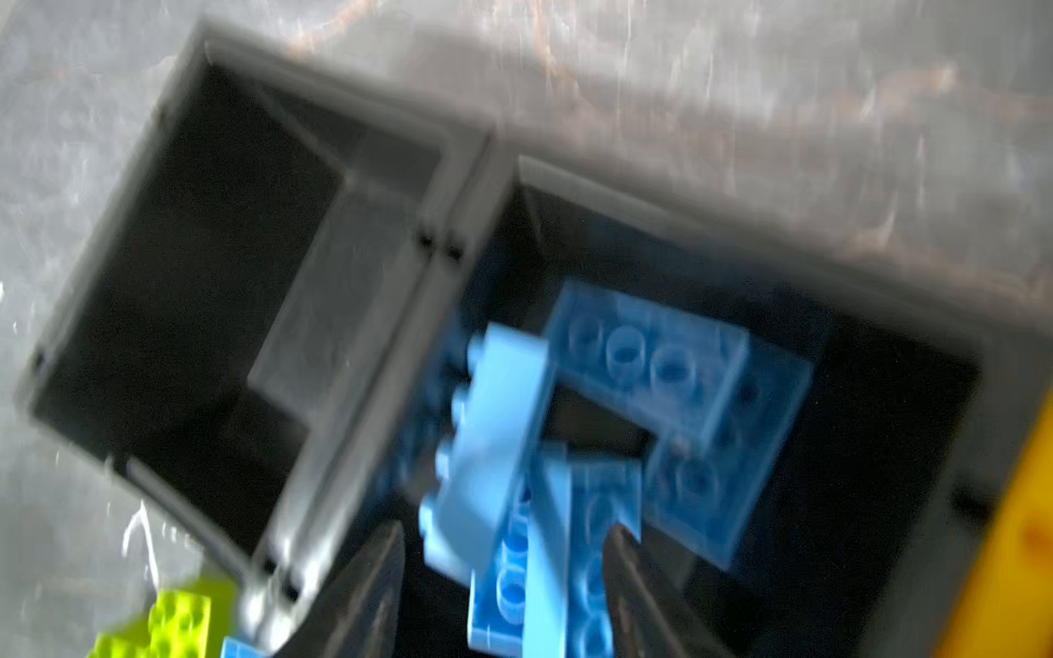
Suppose the blue brick at <656, 362> leans over sideways onto the lime green lego at <181, 613>. Which side of the blue brick at <656, 362> should be propped, left or right, camera's view? -> Left.
If the lime green lego at <181, 613> and the blue brick at <656, 362> were packed in a box in reverse order from how the photo shows them, which side would the blue brick at <656, 362> be on, right or left? -> Left.
Does a band rising from the image's bottom edge touch the blue brick at <656, 362> before it touches the lime green lego at <181, 613>? -> No.
